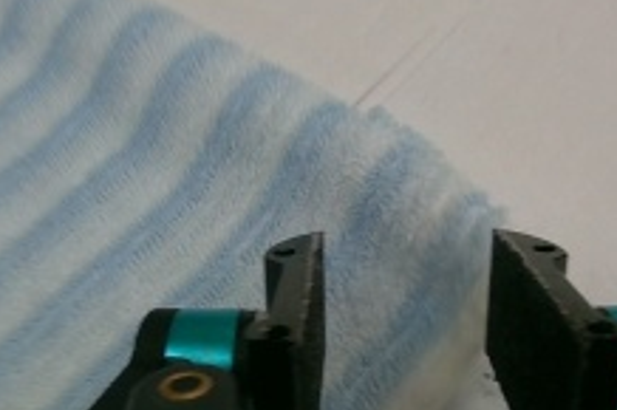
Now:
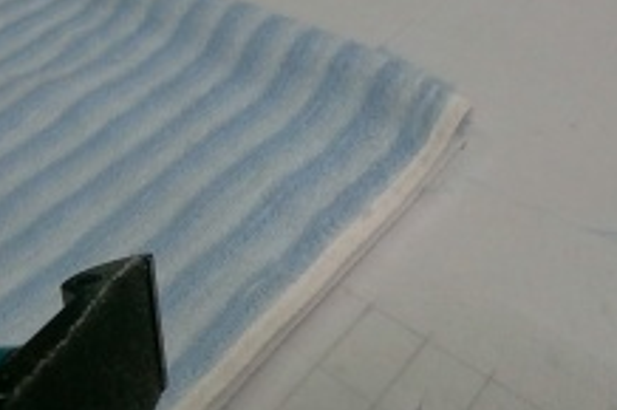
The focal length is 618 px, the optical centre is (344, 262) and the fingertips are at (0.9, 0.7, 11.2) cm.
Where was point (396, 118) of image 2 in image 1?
[399, 276]
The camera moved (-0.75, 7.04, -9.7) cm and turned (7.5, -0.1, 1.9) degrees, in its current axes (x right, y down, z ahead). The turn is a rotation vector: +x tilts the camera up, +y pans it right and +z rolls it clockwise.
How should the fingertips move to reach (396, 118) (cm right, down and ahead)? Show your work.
Same point in image 1: (399, 276)
Lens distortion: small
Without the rotation = (399, 276) rotated by (-7.5, 0.1, -1.9) degrees = (403, 356)
Parallax in y = 356 - 118 = 238 px
Pixels from centre = 356 - 262 = 94 px
Depth = (focal length * move down - pixels from centre * move ahead) / parallax = (618 * 7.04 - 94 * (-9.7)) / 238 = (4350.72 - (-911.8)) / 238 = 5262.52 / 238 = 22.1 cm
Right of the camera = (x - centre x) * depth / focal length = (396 - 344) * 22.1 / 618 = 1.9 cm
Down from the camera = (y - centre y) * depth / focal length = (118 - 262) * 22.1 / 618 = -5.1 cm
From the fingertips = (right, down, depth) - fingertips = (1.9, -5.1, 22.1) - (0.9, 0.7, 11.2) = (1.0, -5.8, 10.9) cm
Between the fingers? no
